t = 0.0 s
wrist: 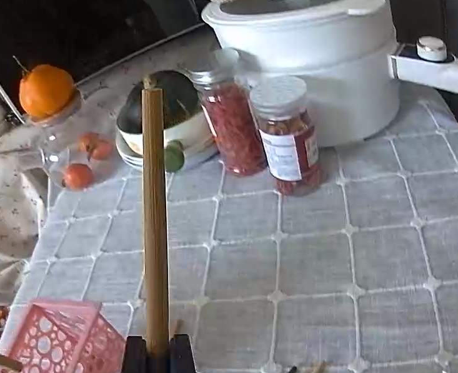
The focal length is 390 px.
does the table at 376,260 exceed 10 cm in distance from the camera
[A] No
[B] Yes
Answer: [B]
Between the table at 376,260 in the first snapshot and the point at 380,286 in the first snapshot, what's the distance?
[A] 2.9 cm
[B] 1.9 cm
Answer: [A]
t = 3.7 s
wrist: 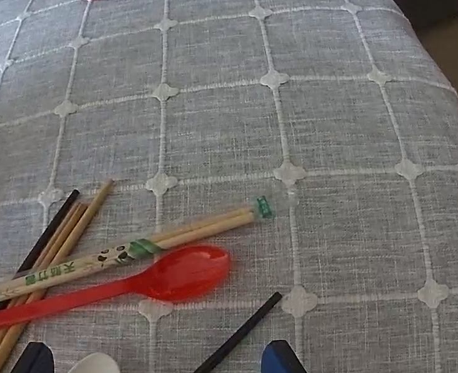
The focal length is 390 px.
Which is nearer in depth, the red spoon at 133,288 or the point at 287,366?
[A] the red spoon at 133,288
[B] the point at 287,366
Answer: [B]
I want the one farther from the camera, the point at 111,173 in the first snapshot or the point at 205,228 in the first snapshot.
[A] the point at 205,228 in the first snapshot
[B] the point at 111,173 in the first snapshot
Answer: [B]
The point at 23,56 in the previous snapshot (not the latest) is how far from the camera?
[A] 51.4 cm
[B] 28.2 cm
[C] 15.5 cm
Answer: [A]
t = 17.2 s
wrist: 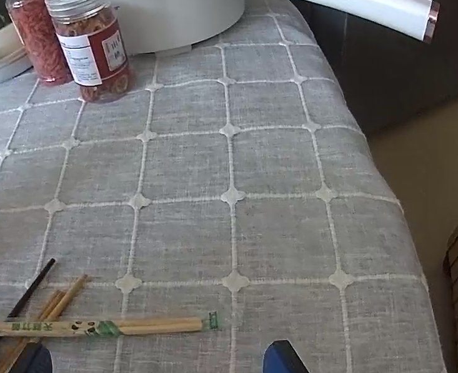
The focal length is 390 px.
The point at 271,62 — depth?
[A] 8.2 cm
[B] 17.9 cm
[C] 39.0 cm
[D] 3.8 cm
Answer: [C]
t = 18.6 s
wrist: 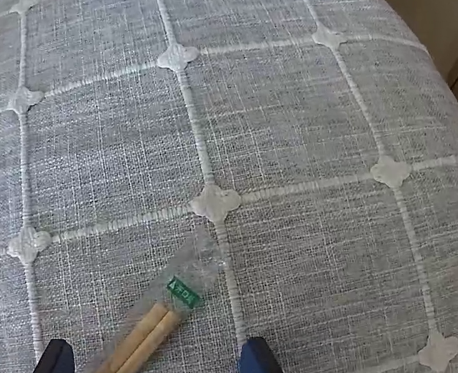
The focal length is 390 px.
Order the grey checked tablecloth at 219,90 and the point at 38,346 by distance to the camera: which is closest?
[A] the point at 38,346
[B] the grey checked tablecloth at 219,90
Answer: [A]
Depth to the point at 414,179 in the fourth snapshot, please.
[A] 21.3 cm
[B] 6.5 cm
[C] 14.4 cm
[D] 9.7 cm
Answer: [C]
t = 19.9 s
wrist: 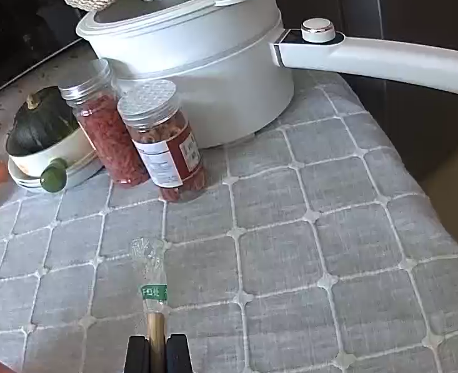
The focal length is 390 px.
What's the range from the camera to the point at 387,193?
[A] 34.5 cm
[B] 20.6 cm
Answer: [A]
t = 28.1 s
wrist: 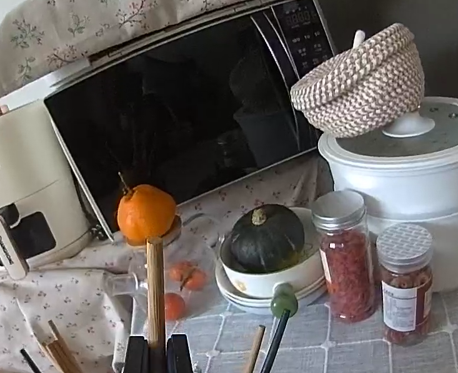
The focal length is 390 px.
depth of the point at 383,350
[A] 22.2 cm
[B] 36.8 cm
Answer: [B]
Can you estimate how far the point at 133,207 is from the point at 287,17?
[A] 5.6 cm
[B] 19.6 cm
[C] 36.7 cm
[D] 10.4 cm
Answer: [C]
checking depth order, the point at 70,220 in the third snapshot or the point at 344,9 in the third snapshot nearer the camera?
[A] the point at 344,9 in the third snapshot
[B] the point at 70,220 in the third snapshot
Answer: [B]
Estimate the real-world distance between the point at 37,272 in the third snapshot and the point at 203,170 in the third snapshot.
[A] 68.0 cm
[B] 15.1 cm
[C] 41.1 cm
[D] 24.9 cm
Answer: [B]
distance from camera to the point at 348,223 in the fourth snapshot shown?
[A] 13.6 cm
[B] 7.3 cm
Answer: [A]
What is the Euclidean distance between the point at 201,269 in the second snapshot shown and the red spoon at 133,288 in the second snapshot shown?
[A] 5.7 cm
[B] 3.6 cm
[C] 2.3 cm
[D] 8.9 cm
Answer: [B]
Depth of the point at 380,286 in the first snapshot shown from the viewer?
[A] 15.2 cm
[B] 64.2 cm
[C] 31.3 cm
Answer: [C]
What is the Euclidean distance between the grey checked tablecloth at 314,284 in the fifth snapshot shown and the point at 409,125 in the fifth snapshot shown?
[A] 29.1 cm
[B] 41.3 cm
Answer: [B]
